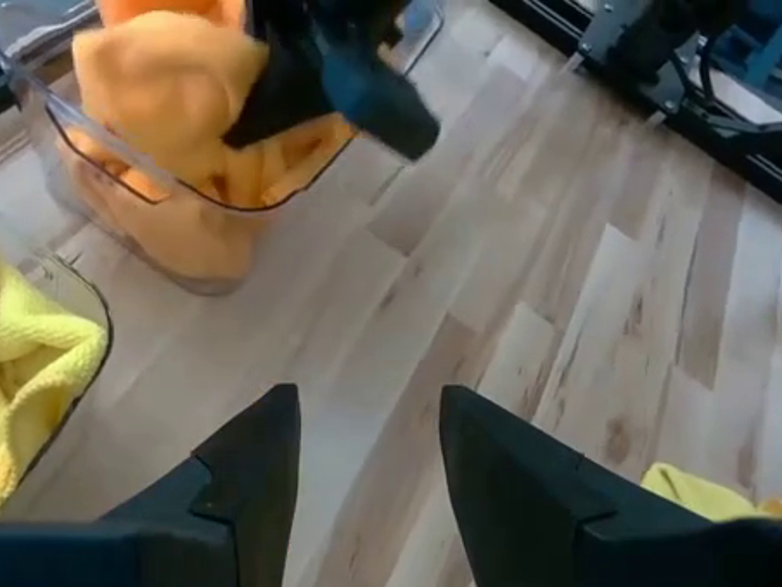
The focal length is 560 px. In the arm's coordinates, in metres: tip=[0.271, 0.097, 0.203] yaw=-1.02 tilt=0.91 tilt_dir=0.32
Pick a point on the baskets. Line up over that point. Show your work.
Baskets: pixel (99, 146)
Where the gripper would land: (230, 558)
Gap right in the image ≈ -0.093 m
Gap up in the image ≈ 0.179 m
Image right, in the arm's axes = (cos(yaw), sin(yaw)) = (cos(-1.02), sin(-1.02)) = (0.523, -0.852)
Image up, in the arm's axes = (-sin(yaw), cos(yaw)) = (0.852, 0.523)
Move = gap right · image right + gap up · image up = -0.093 · (0.523, -0.852) + 0.179 · (0.852, 0.523) = (0.104, 0.173) m
Target = tip + move = (0.271, 0.097) + (0.104, 0.173) = (0.375, 0.270) m
Length of the move = √(0.104² + 0.173²) = 0.202 m
Already lined up (within 0.02 m)? 0.202 ≥ 0.02, so no
